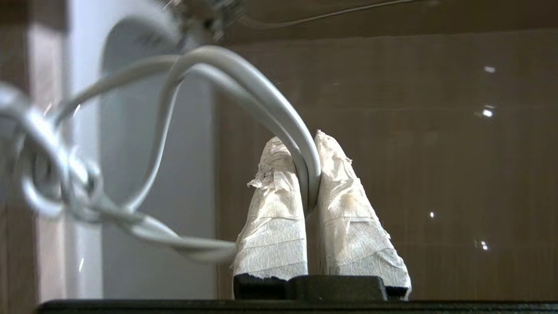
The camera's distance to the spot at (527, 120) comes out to 1.16 m.
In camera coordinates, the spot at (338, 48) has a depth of 1.24 m.
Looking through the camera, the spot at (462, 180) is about 1.19 m away.
